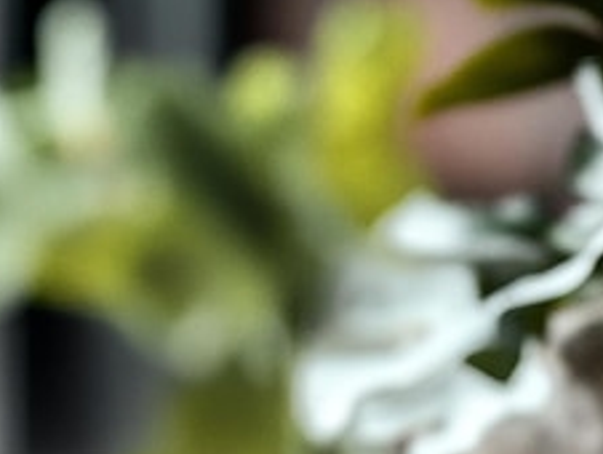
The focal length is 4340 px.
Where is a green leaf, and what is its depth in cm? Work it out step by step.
Position in the image: (513, 68)
Endpoints: (420, 102), (596, 38)
Apparent size = √((596 − 420)² + (102 − 38)²) = 187 px
Physical size ≈ 2.6 cm
Distance = focal length × physical size / apparent size = 4340 × 2.6 / 187 = 60.3 cm
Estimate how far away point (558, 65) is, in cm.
60.5
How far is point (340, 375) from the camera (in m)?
0.608
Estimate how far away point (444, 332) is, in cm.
59.8
